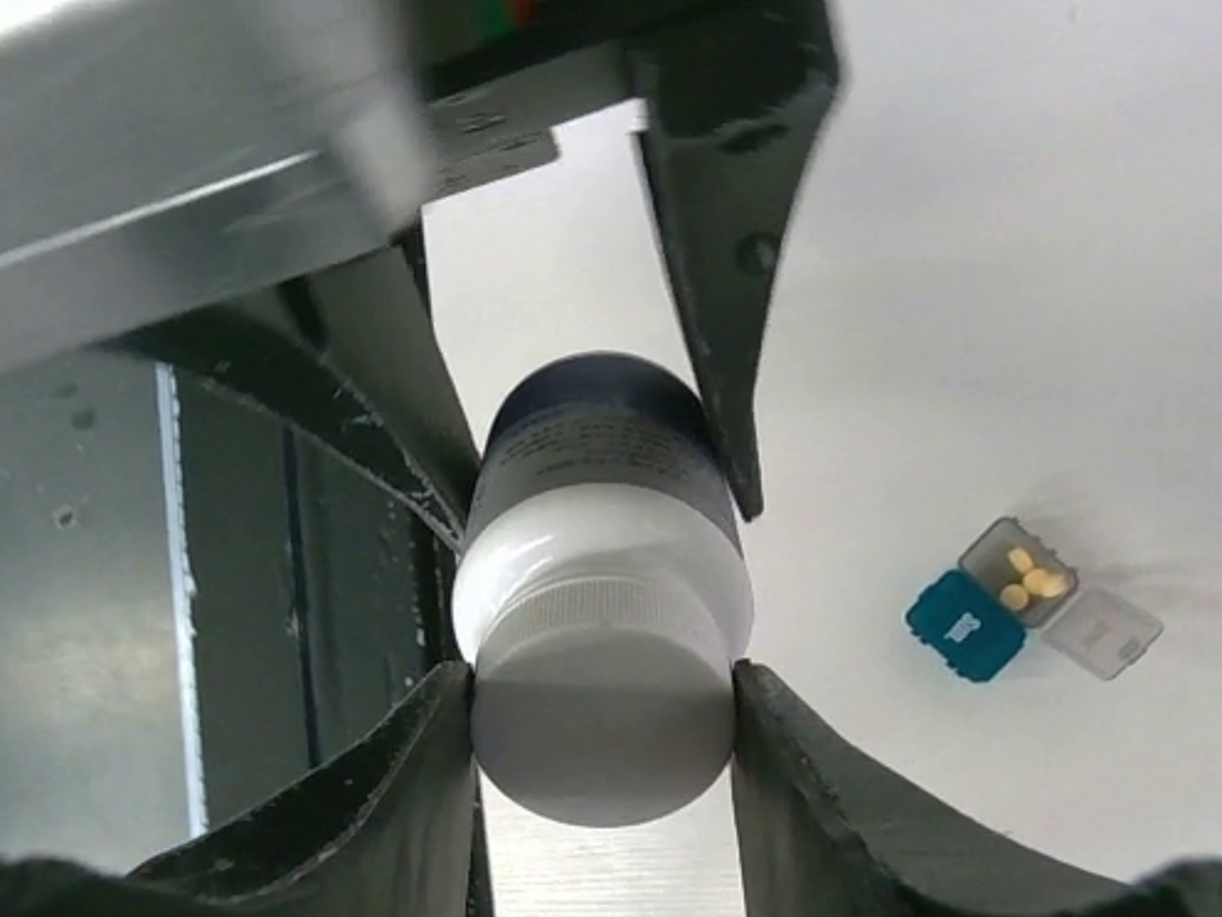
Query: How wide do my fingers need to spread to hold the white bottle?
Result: 4.8 cm.
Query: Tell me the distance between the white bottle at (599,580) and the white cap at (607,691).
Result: 1.6 cm.
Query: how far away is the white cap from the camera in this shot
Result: 13.6 cm.
